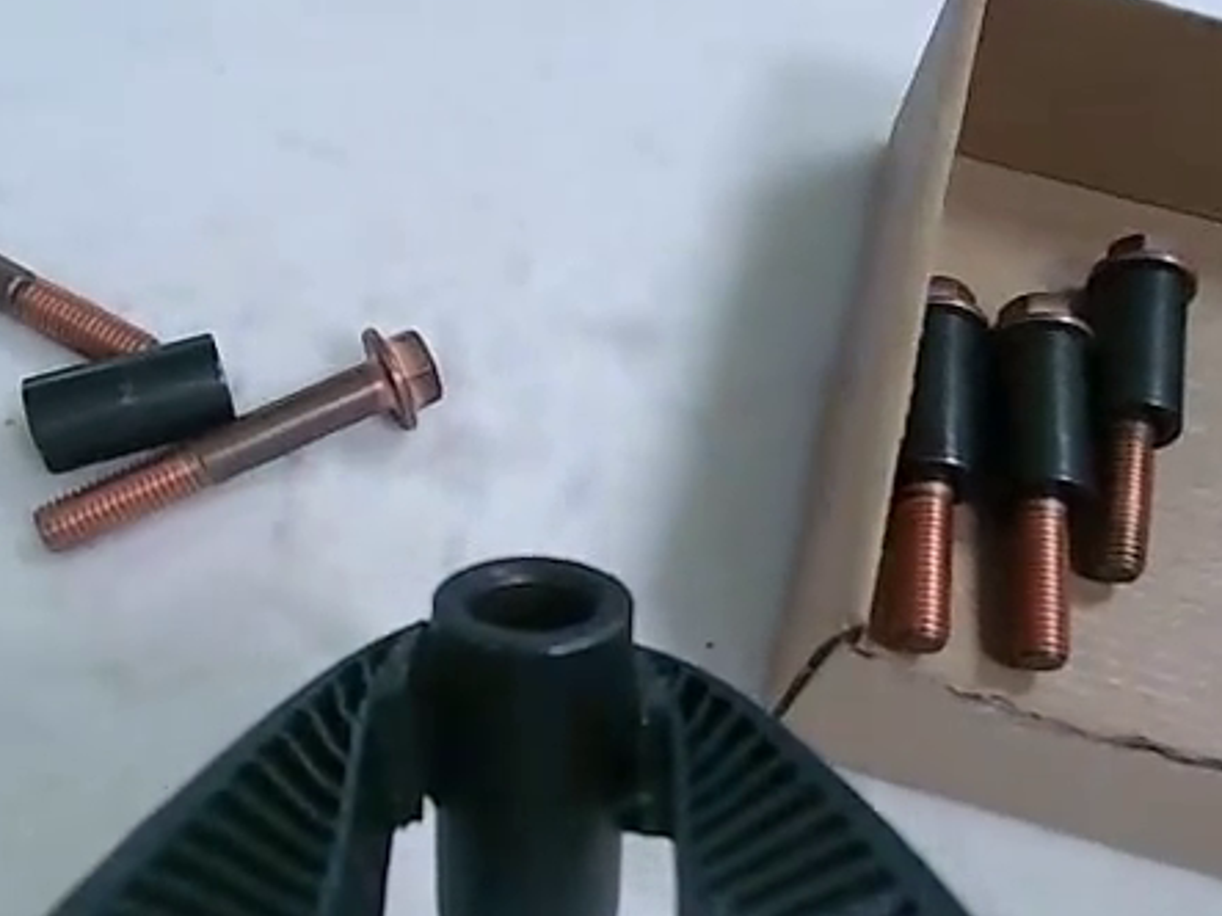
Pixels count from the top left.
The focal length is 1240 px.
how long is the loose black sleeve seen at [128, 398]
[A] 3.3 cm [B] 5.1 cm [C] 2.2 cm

[A]

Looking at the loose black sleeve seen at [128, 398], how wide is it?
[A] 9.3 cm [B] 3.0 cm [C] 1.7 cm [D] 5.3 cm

[C]

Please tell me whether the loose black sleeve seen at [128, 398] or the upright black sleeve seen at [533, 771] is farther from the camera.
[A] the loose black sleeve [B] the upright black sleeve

[A]

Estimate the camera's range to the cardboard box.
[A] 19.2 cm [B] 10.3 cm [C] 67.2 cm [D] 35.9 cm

[A]

